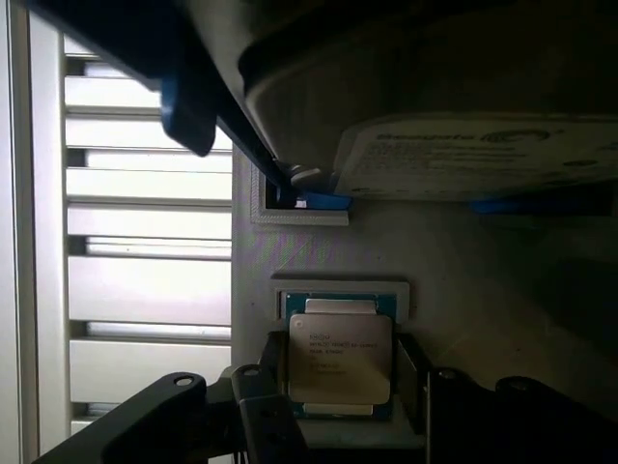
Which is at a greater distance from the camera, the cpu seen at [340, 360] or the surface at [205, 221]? the surface at [205, 221]
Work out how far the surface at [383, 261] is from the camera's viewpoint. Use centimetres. 16.3 cm
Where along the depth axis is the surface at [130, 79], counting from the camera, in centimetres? 16.7 cm
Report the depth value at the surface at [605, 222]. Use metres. 0.126 m
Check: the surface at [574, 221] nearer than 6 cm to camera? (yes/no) no
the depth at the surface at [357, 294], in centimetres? 15.6 cm
